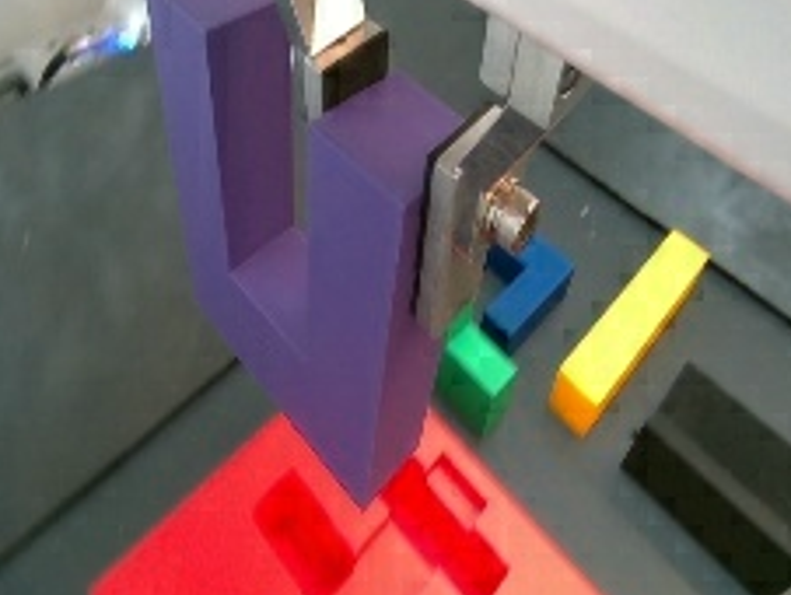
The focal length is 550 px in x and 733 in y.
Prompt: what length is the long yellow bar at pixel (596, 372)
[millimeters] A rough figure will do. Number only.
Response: 200

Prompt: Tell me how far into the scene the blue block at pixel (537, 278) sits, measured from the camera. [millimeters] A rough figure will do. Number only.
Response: 504

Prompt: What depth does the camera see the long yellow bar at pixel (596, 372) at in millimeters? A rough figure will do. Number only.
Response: 443

